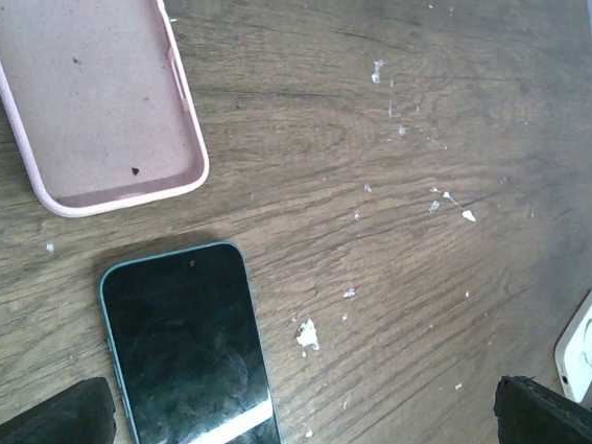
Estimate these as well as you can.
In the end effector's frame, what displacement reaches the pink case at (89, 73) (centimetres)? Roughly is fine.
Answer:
9 cm to the left, then 7 cm up, then 12 cm forward
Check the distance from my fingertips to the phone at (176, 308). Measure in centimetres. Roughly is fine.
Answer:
About 11 cm
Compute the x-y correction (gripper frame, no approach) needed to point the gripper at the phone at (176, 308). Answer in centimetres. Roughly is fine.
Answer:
6 cm to the left, then 3 cm down
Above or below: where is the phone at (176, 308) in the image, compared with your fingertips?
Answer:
Above
